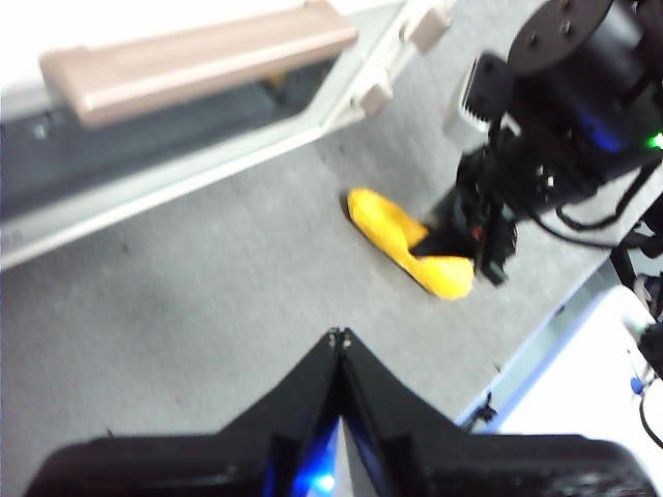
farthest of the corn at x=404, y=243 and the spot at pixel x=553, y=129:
the corn at x=404, y=243
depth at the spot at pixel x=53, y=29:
151 millimetres
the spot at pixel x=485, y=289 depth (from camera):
461 millimetres
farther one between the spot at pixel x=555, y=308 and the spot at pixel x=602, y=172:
the spot at pixel x=555, y=308
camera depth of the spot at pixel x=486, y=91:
280 millimetres
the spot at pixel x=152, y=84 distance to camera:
164 millimetres
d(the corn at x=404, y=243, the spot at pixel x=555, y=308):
205 millimetres
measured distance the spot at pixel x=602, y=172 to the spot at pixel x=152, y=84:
242 millimetres
